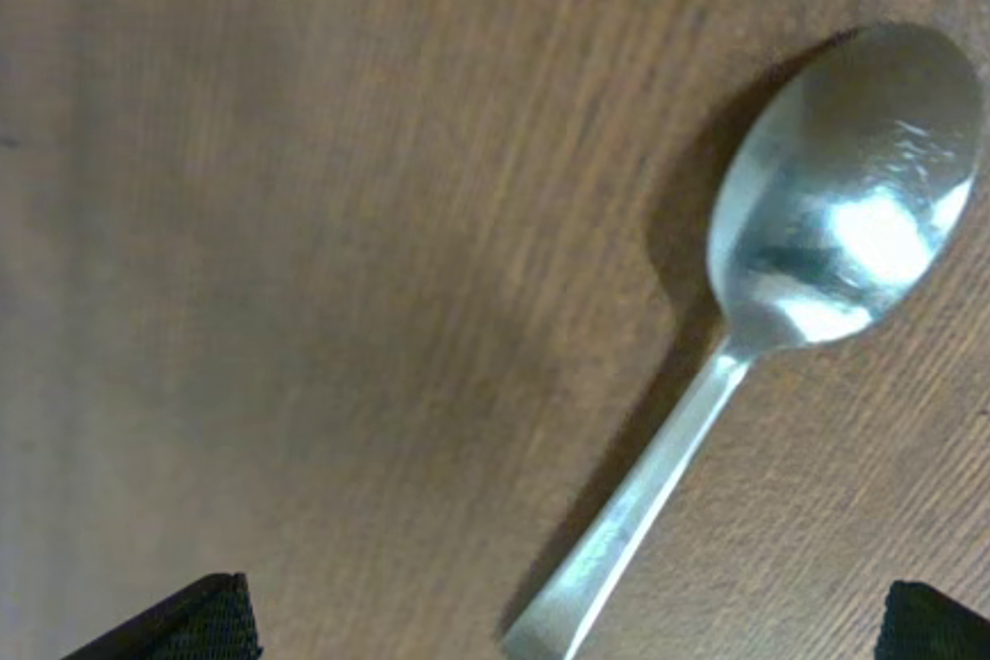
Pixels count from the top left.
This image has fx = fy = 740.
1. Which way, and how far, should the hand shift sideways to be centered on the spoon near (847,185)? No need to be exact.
Right by 5 cm
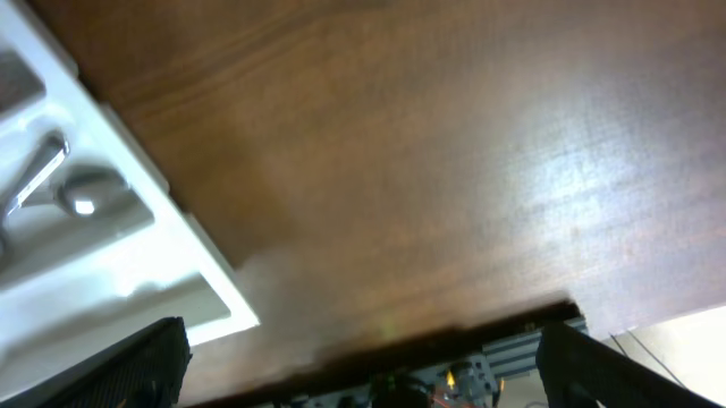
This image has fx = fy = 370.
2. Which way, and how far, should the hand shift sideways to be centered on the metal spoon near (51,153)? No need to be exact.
Left by 25 cm
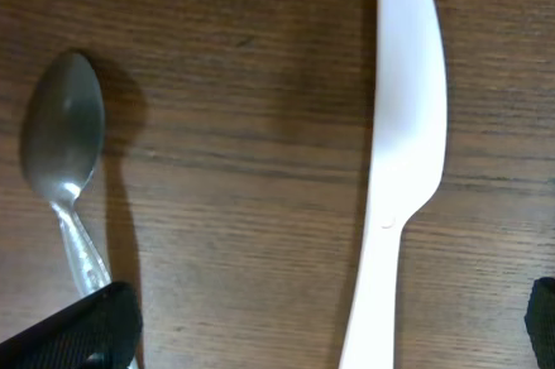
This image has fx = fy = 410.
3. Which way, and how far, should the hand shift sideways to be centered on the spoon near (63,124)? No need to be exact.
Left by 8 cm
